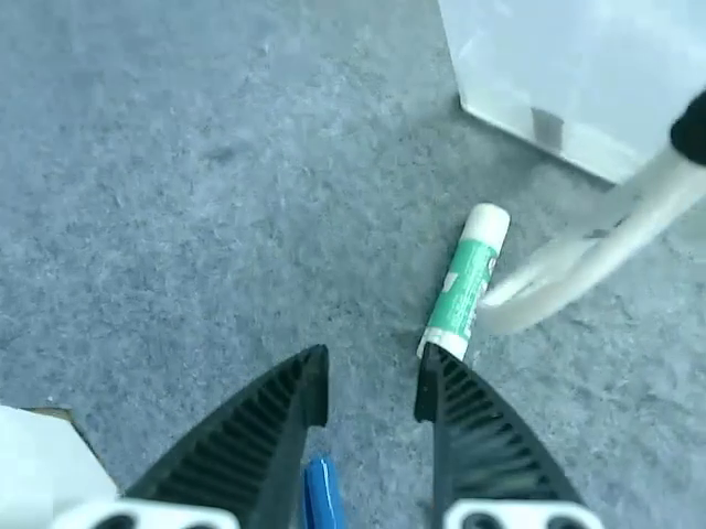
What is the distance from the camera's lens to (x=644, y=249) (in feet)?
0.815

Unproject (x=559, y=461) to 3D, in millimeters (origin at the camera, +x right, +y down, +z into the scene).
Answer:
(80, 81, 206)

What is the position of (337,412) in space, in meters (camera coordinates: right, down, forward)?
(-0.013, 0.064, 0.215)

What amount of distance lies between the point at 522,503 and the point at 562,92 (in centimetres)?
19.6

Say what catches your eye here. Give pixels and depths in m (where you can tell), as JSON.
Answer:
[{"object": "blue pen", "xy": [321, 497], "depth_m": 0.193}, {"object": "pouch", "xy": [574, 66]}]

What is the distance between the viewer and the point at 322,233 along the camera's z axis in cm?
25.3

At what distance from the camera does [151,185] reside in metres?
0.266

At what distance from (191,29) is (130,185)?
0.120 metres

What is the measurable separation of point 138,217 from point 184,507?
212 mm

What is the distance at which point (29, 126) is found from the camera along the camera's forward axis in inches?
11.19

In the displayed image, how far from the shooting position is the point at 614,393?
0.713 ft

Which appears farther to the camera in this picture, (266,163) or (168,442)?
(266,163)

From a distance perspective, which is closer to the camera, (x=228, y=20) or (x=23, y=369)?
(x=23, y=369)

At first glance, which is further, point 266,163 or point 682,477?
point 266,163

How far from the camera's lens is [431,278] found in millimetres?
242

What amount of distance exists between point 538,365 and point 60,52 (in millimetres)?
333

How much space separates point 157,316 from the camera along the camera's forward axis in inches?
9.26

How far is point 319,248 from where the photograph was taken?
0.817 ft
